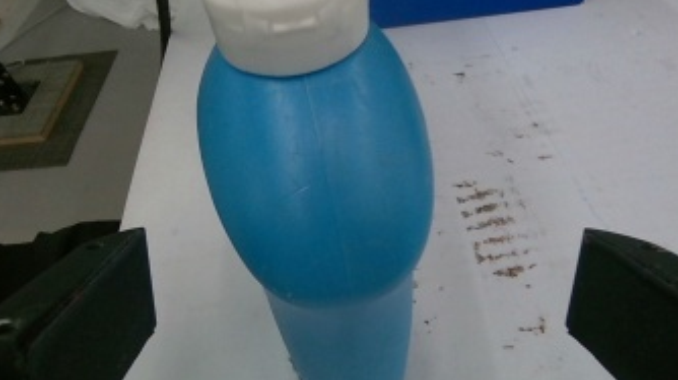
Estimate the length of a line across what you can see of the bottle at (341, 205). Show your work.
Actual size ~ 4.7 cm
Edges: (214, 205), (431, 205)
Size in the image = 431 - 214 = 217 px
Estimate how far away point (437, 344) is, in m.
0.225
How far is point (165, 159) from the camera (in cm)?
33.1
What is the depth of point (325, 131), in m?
0.084
